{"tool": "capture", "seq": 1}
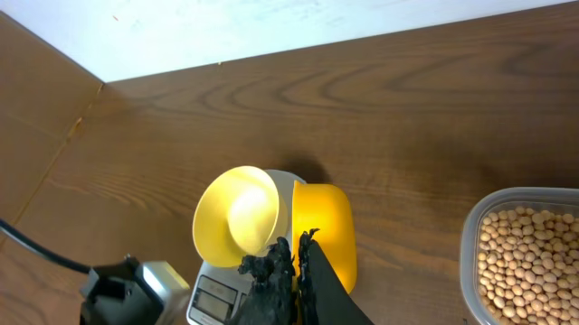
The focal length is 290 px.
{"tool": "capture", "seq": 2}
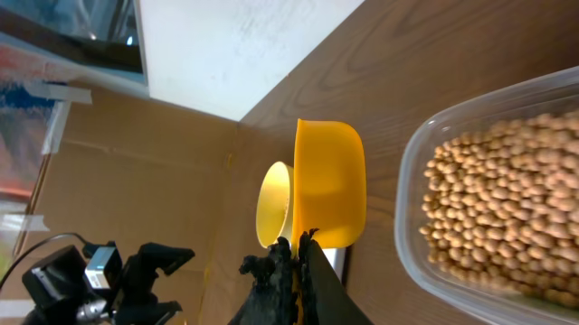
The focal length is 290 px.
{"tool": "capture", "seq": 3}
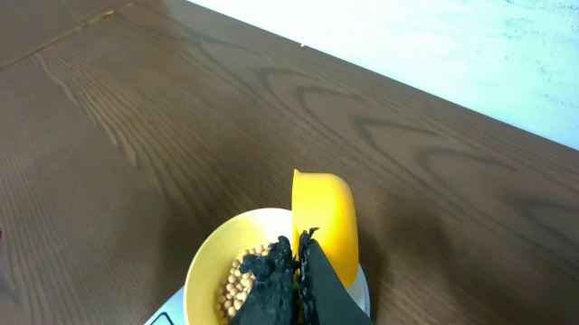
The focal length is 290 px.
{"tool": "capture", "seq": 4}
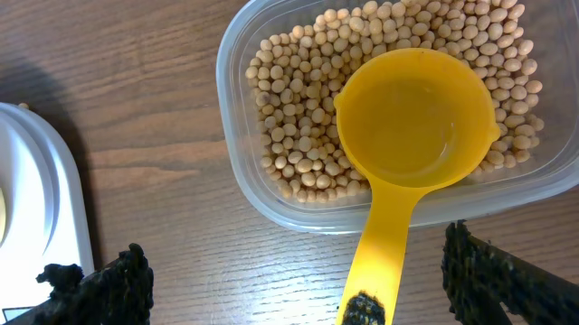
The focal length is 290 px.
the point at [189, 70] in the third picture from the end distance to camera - 833 mm
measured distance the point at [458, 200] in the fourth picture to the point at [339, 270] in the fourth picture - 104 mm
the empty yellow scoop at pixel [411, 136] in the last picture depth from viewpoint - 146 mm
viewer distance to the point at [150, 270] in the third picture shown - 320 mm
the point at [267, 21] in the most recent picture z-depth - 144 mm
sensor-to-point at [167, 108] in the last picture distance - 225 mm
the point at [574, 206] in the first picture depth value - 216 mm
